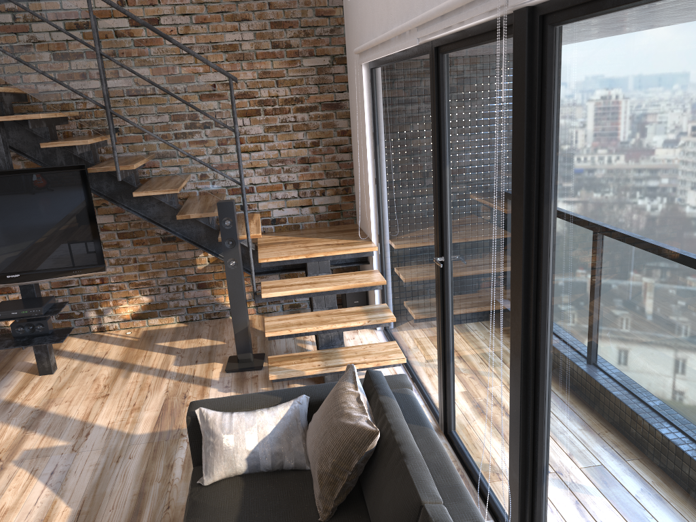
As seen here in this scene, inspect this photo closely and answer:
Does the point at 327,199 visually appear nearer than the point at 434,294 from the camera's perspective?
No

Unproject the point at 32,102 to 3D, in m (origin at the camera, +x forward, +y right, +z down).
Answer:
(4.68, -2.45, -1.30)

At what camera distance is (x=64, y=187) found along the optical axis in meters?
3.97

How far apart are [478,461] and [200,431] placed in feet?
4.32

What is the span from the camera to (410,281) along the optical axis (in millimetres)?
3807

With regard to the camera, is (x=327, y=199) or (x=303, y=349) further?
(x=327, y=199)

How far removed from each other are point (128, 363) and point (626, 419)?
3809mm

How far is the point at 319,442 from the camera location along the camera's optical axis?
89.5 inches

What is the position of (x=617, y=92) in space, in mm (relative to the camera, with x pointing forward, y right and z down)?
(1483, 663, -437)

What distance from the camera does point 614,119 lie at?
1505 millimetres

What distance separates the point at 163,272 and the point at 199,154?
1511 millimetres

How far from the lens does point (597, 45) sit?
5.08 feet

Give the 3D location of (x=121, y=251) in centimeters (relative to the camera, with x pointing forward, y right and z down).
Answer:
(508, -191, -16)

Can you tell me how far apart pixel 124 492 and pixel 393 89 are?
8.94 ft

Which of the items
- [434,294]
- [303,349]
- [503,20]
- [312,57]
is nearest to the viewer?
[503,20]

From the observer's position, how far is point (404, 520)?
71.6 inches

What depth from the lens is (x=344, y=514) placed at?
86.7 inches

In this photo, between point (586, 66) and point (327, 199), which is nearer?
point (586, 66)

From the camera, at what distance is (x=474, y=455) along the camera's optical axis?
2943 mm

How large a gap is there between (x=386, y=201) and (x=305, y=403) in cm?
207

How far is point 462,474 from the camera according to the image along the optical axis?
2974 millimetres

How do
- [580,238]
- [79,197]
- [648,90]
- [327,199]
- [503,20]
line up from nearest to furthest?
[648,90]
[580,238]
[503,20]
[79,197]
[327,199]

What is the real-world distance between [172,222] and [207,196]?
476 millimetres
